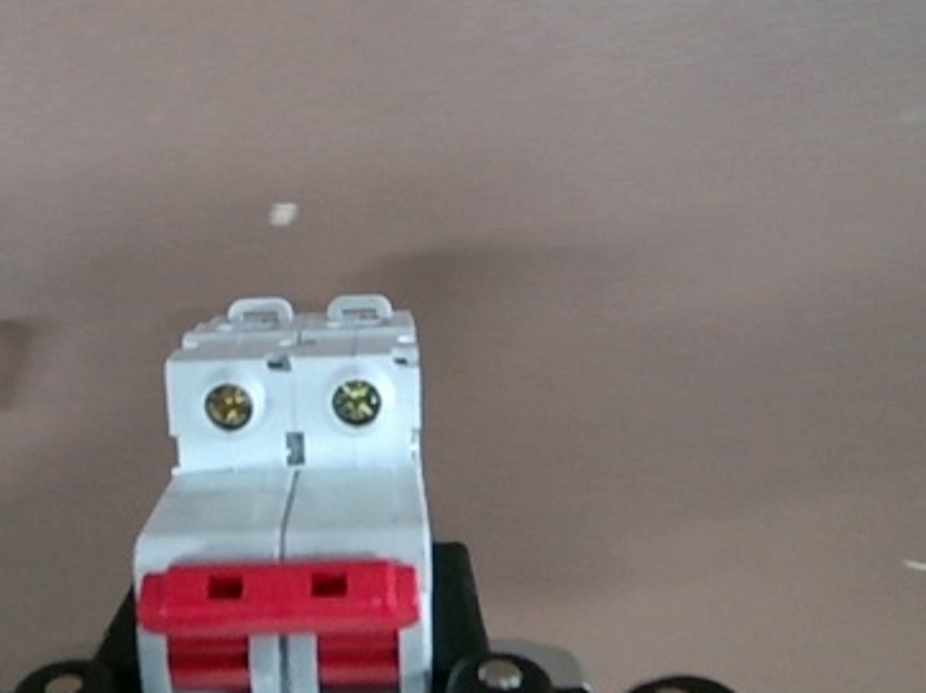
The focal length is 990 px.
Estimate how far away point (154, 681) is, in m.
0.121
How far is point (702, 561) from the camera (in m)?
0.211
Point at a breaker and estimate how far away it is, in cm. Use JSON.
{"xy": [282, 561], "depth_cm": 12.3}
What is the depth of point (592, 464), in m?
0.209
